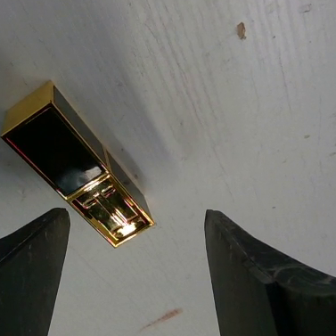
To be in line with the black-gold tube at 75,163, the fingertips should slide 2.2 cm left.
Along the gripper's pointing direction, the black-gold tube at 75,163 lies ahead of the fingertips by 0.8 cm.
